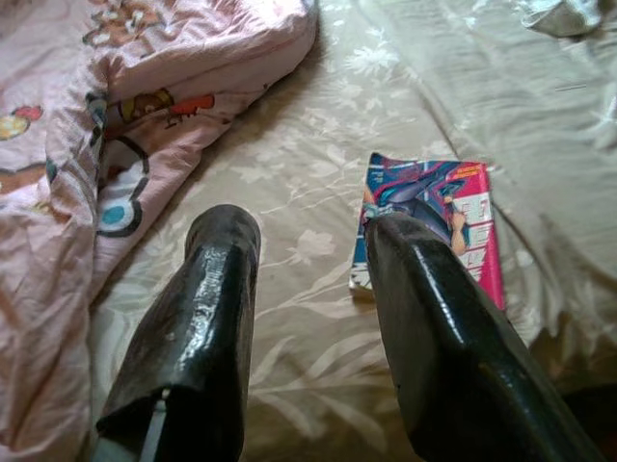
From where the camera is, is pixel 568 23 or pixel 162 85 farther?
pixel 568 23

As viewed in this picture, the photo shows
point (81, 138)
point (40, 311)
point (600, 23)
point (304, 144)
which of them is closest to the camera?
point (40, 311)

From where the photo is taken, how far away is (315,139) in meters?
0.464

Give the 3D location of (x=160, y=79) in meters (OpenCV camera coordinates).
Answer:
(-0.162, -0.163, 0.417)

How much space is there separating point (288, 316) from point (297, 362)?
0.126ft

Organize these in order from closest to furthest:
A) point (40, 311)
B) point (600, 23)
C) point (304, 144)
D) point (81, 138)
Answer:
1. point (40, 311)
2. point (81, 138)
3. point (304, 144)
4. point (600, 23)

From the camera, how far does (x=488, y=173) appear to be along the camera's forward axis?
0.398 meters

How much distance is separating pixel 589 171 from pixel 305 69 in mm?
385

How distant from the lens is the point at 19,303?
0.865ft

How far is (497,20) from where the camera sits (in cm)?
62.4

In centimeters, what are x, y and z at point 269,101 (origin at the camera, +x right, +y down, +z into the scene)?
(-5.3, -17.0, 51.7)

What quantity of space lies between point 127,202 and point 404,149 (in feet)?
0.994

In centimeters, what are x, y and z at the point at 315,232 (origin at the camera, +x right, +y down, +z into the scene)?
(0.7, 0.5, 37.3)

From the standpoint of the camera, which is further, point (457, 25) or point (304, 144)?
point (457, 25)

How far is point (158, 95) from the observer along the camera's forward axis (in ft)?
1.400

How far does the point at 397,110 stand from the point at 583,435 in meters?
0.476

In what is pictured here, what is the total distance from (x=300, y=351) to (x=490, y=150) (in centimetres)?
31.0

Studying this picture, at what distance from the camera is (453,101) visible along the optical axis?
1.632 ft

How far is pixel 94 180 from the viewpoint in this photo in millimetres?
353

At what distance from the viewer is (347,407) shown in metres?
0.289

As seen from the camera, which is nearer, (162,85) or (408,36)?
(162,85)

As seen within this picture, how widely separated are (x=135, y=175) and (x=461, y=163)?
34.4cm

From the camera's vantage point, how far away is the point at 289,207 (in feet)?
1.300
